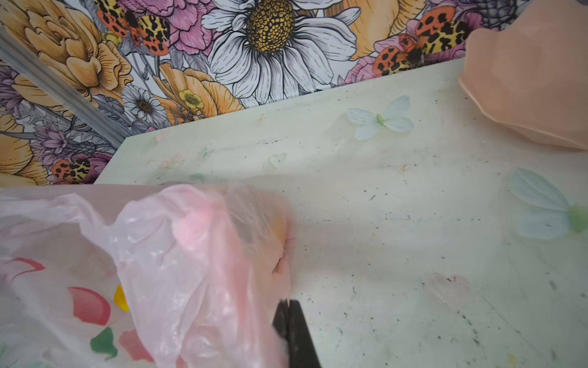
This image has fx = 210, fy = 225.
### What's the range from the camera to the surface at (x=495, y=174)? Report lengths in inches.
9.8

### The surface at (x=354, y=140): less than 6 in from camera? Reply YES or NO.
NO

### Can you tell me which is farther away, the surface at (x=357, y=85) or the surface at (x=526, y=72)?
surface at (x=357, y=85)

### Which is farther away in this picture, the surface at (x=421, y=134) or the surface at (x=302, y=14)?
surface at (x=302, y=14)

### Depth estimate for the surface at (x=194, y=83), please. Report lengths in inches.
20.4

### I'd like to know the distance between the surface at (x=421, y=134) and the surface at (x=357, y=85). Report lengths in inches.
6.7

